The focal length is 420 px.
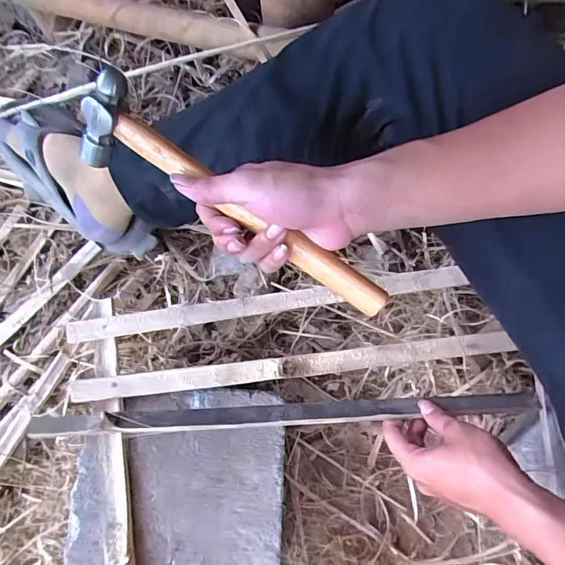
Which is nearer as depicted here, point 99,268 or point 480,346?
point 480,346

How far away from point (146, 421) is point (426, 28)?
1.410ft

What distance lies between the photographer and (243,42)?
494 millimetres

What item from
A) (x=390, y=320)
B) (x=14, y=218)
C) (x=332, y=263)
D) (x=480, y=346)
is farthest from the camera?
(x=14, y=218)

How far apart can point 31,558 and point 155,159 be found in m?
0.458

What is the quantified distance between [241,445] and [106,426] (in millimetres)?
136

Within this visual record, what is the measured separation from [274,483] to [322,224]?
289 millimetres

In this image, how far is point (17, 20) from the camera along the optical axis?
0.788 metres

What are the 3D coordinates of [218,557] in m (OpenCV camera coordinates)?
(-0.062, 0.268, 0.410)

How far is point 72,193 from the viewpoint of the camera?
0.529m

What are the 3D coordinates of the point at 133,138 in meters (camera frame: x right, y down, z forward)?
(-0.112, -0.108, 0.316)

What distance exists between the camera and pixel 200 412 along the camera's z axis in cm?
41.9

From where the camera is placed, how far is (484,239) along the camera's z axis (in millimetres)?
374

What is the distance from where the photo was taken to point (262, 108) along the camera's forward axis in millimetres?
417

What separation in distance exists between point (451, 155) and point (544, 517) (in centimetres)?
25.7

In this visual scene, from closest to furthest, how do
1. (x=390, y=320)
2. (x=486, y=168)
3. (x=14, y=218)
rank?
(x=486, y=168)
(x=390, y=320)
(x=14, y=218)

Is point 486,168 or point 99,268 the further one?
point 99,268

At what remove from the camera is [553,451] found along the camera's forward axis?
41.8 cm

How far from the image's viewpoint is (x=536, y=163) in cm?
27.6

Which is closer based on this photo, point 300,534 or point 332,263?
point 332,263

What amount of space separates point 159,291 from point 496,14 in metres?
0.465

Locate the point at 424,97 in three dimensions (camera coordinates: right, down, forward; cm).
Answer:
(12.2, -15.9, 36.1)

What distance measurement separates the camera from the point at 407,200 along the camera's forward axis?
0.958ft
